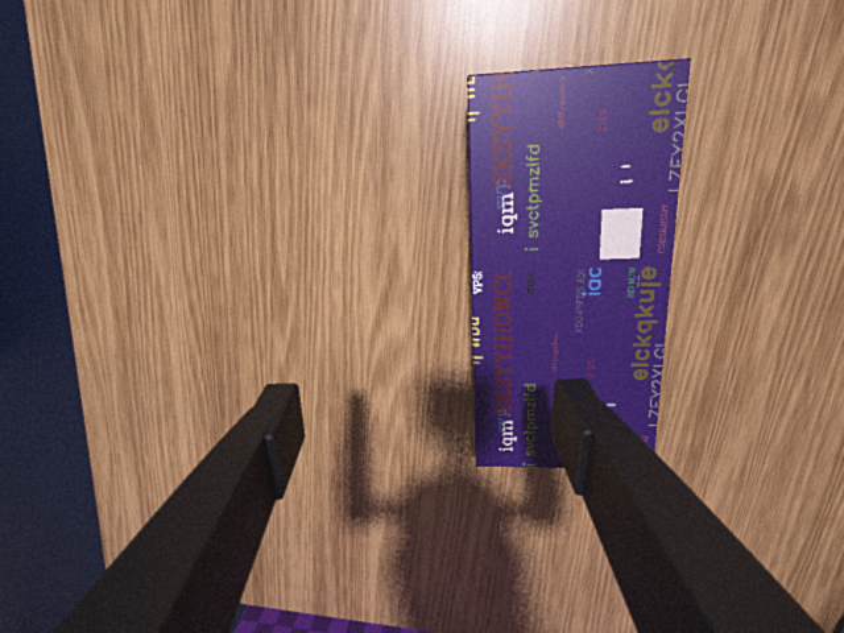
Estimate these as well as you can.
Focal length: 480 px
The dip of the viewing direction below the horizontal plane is 73°.
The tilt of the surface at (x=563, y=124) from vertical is 90°.
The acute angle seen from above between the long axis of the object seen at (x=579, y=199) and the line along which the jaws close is 88°.
